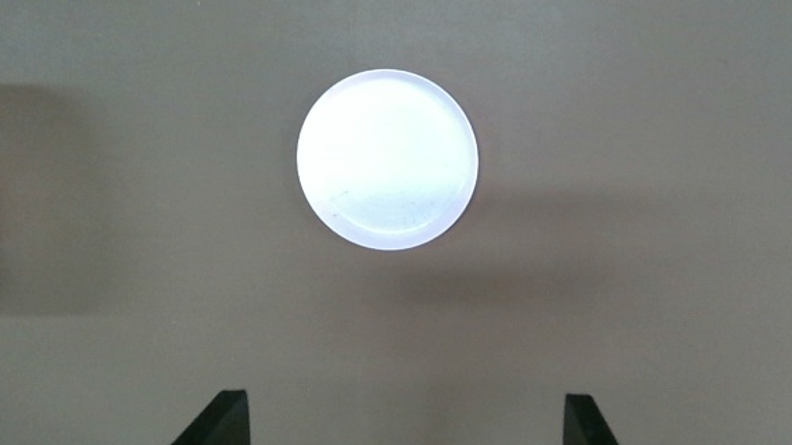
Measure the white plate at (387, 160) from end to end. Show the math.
Actual span ≈ 18.7 cm
Edges: (297, 160), (479, 160)
Span in pixels = 479 - 297 = 182 px
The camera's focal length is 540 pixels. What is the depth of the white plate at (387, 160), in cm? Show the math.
Distance from the camera = focal length * actual span / span in pixels = 540 * 18.7 / 182 = 55.5 cm
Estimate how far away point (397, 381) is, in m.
0.619
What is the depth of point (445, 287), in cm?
59.3
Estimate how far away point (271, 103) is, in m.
0.556
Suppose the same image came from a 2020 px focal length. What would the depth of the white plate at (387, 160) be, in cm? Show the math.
Distance from the camera = focal length * actual span / span in pixels = 2020 * 18.7 / 182 = 207.5 cm
